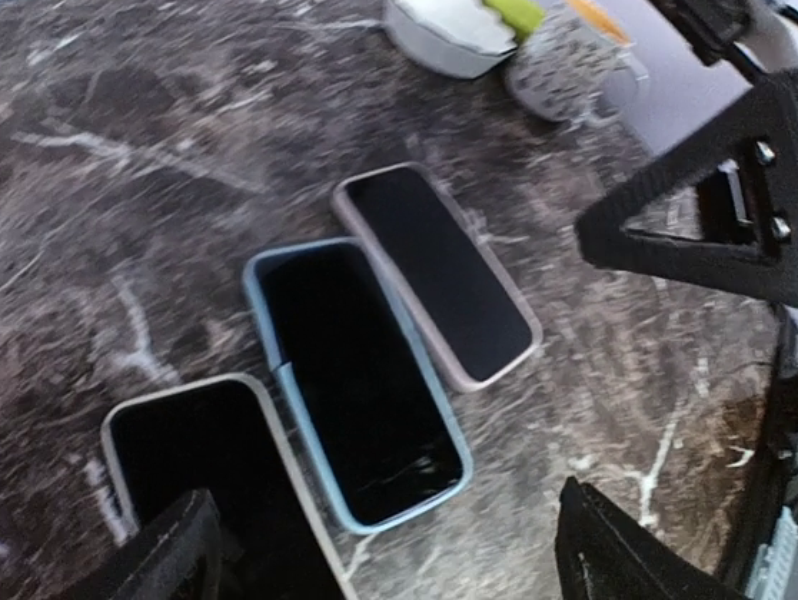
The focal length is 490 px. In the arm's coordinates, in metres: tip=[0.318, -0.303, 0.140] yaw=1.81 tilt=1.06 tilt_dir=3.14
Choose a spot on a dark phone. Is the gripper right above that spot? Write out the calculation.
Dark phone: pixel (382, 431)
Going straight down, the gripper lands at: (277, 531)
Offset right in the picture ≈ 0.048 m
Offset up in the picture ≈ 0.051 m
Picture right, in the arm's axes = (cos(yaw), sin(yaw)) = (cos(1.81), sin(1.81)) = (-0.237, 0.972)
Picture up, in the arm's axes = (-sin(yaw), cos(yaw)) = (-0.972, -0.237)
Move = offset right × picture right + offset up × picture up = 0.048 × (-0.237, 0.972) + 0.051 × (-0.972, -0.237) = (-0.061, 0.035) m
Goal = tip + move = (0.318, -0.303) + (-0.061, 0.035) = (0.257, -0.268) m
Length of the move = √((-0.061)² + 0.035²) = 0.070 m
Lined up (within 0.02 m)? 0.070 ≥ 0.02, so no
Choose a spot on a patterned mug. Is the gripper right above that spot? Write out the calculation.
Patterned mug: pixel (557, 70)
Going straight down, the gripper lands at: (277, 531)
Offset right in the picture ≈ 0.216 m
Offset up in the picture ≈ 0.385 m
Picture right, in the arm's axes = (cos(yaw), sin(yaw)) = (cos(1.81), sin(1.81)) = (-0.237, 0.972)
Picture up, in the arm's axes = (-sin(yaw), cos(yaw)) = (-0.972, -0.237)
Move = offset right × picture right + offset up × picture up = 0.216 × (-0.237, 0.972) + 0.385 × (-0.972, -0.237) = (-0.425, 0.119) m
Goal = tip + move = (0.318, -0.303) + (-0.425, 0.119) = (-0.107, -0.184) m
Length of the move = √((-0.425)² + 0.119²) = 0.441 m
Lined up (within 0.02 m)? 0.441 ≥ 0.02, so no
